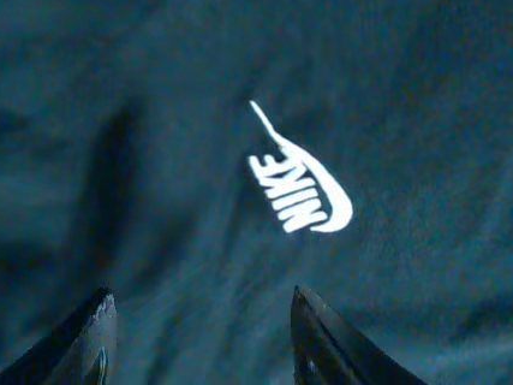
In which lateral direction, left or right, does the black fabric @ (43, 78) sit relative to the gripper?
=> left
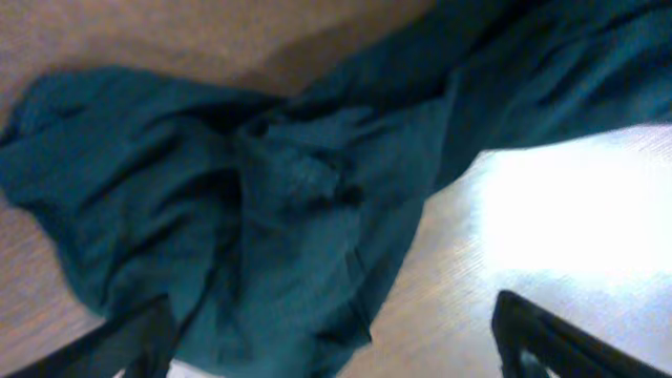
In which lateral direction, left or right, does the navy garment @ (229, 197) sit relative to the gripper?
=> left
